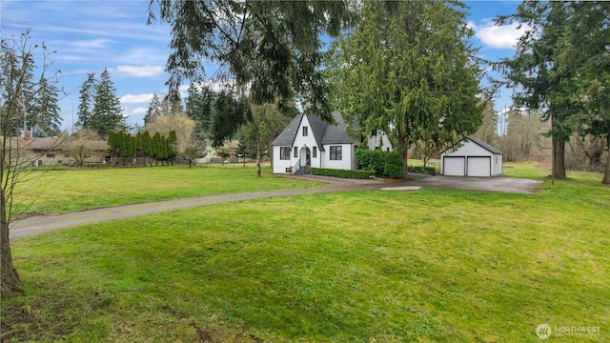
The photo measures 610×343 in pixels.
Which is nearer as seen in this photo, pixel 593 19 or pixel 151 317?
pixel 151 317

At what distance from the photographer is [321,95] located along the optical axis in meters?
6.15

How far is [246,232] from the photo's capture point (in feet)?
25.0

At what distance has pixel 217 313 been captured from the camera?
3.88m

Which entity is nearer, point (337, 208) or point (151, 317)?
point (151, 317)

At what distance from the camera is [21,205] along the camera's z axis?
1040 centimetres

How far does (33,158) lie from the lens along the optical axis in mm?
3742

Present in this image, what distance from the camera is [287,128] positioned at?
32844 millimetres

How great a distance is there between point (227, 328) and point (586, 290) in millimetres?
6606

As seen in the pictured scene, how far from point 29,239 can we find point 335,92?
24.0ft

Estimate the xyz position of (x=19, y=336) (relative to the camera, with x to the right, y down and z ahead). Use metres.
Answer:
(-2.68, 1.55, 2.90)

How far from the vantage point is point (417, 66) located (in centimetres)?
1945

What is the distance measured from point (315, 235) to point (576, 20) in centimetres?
1833

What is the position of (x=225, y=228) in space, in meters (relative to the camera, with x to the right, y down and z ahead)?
(-2.03, 1.45, 7.90)

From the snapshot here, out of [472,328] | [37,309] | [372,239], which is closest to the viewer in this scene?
[37,309]

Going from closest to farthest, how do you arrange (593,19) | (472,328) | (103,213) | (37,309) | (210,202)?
(37,309), (472,328), (103,213), (210,202), (593,19)

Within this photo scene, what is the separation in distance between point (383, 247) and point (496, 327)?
118 inches

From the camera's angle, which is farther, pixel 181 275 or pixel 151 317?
pixel 181 275

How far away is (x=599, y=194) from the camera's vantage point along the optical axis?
49.3 feet

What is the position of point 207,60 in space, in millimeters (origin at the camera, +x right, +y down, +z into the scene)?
(-1833, -2084, 5801)

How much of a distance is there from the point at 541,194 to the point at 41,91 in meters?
18.1

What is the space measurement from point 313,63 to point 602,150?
111 ft

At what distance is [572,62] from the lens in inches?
667
